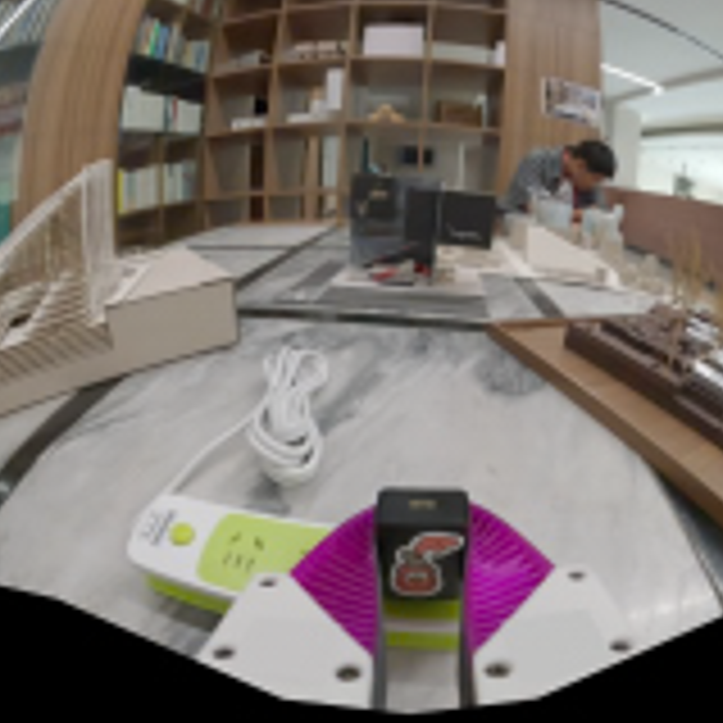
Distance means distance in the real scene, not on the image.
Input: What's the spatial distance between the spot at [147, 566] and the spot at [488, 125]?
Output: 339.0 centimeters
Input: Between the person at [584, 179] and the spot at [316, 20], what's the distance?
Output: 230.3 centimeters
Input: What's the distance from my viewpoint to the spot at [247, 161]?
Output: 323.3 centimeters
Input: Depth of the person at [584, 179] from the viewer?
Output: 162.8 centimeters
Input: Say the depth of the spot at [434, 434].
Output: 33.2 centimeters
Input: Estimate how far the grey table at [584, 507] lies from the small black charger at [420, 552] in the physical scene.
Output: 18.8 centimeters
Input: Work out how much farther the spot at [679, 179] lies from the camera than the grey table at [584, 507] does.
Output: 455.1 centimeters
